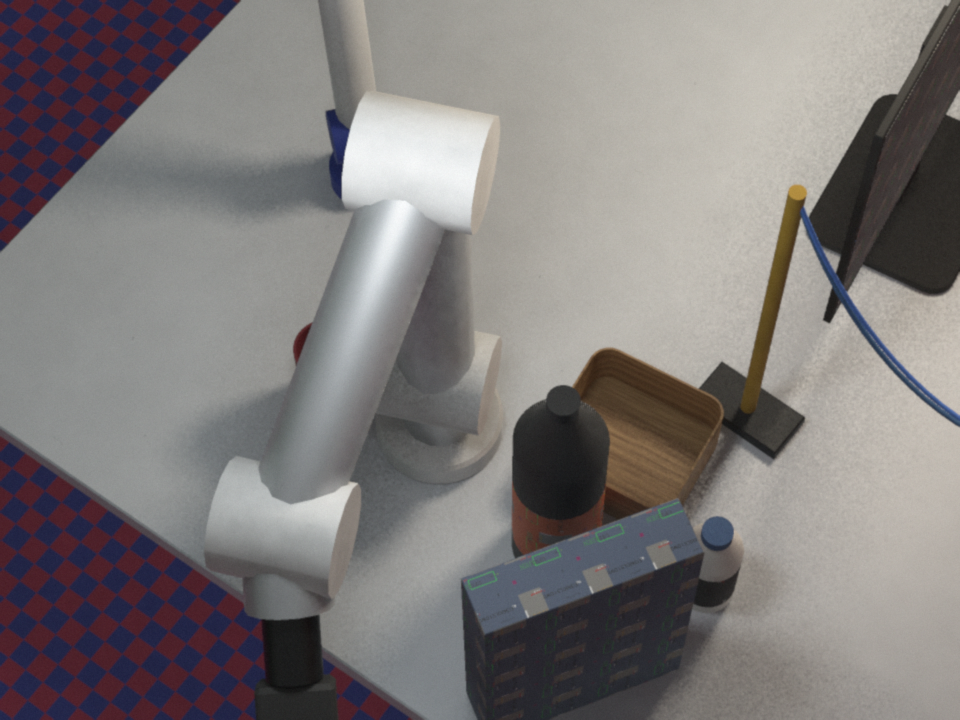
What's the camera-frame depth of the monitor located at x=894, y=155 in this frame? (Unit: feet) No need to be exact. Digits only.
6
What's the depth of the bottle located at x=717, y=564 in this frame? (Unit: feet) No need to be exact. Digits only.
6
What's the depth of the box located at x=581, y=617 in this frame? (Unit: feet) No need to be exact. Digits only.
6
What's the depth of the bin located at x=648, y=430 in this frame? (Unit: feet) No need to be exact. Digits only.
7
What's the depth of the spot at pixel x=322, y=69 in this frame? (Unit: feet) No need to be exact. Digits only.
8
